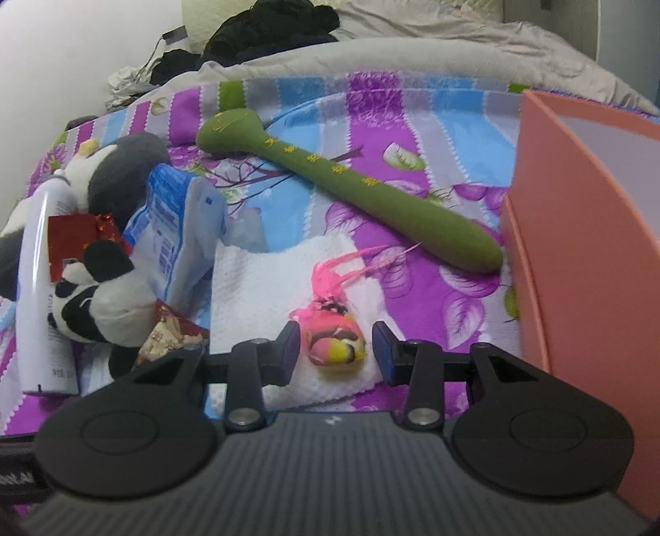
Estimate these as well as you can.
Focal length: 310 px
The small pink-and-yellow feathered toy @ [336, 336] and pixel [169, 320]: which of them is farther from the lens?
pixel [169, 320]
From the camera, how far is pixel [335, 141]? Measure in mm. Number only.
354
What is the depth value of pixel [445, 104]? Measure in mm. Number only.
374
Length of the straight line joining pixel [131, 63] and the small pink-and-yellow feathered toy @ [336, 336]? Measure in mm. Number only.
2218
Does the camera see pixel [131, 63] at a greater distance than pixel [102, 409]?
yes
